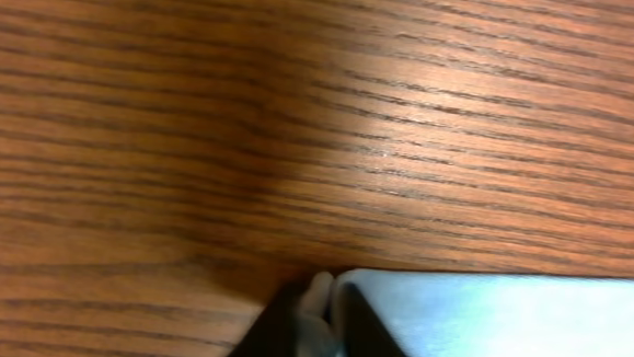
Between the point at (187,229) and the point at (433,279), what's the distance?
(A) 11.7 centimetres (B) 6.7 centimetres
(B)
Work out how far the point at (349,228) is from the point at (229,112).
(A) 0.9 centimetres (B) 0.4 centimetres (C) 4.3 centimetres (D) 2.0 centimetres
(C)
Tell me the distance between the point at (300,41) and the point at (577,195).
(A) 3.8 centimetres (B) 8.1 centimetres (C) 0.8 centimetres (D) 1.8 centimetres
(B)
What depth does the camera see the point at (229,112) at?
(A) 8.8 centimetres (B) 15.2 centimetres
(A)
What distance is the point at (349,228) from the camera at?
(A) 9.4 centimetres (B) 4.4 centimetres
(A)
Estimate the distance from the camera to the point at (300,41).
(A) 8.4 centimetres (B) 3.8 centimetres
(A)
